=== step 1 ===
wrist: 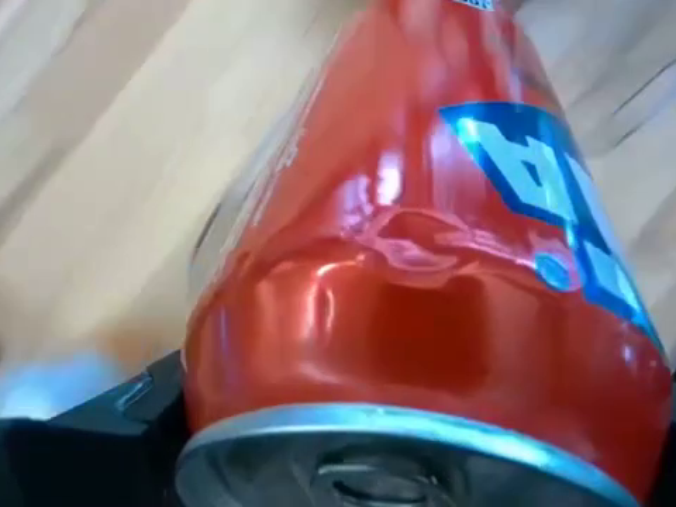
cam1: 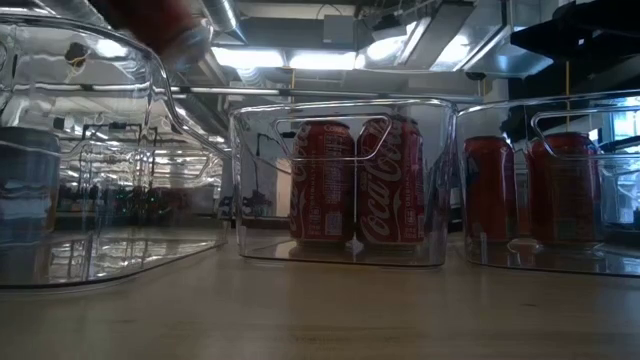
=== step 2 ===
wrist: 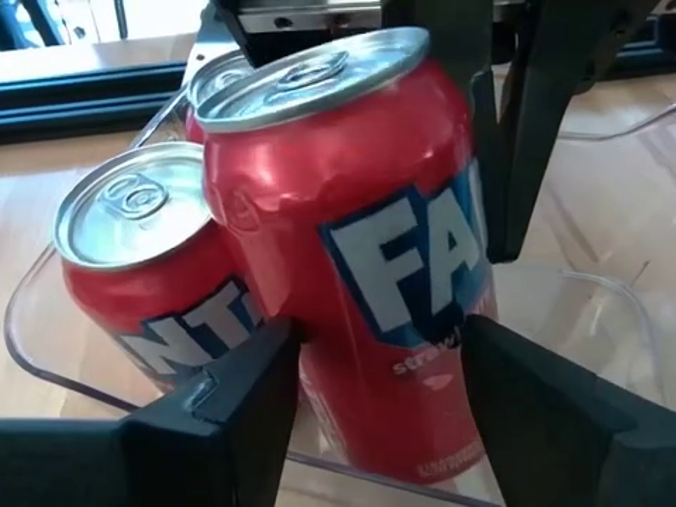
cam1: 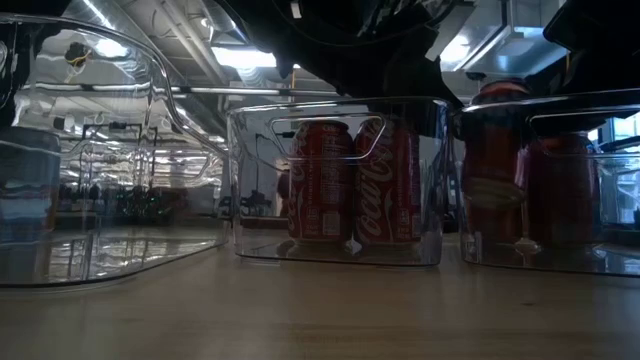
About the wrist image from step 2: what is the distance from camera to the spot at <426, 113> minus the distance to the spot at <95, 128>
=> About -25.3 cm.
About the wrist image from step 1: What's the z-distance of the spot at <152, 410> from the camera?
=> About 6.3 cm.
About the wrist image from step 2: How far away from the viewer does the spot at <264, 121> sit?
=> About 8.8 cm.
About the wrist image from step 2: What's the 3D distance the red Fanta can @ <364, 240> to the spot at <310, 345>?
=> About 3.1 cm.
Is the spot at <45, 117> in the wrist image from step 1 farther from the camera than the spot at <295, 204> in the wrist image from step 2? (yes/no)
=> Yes.
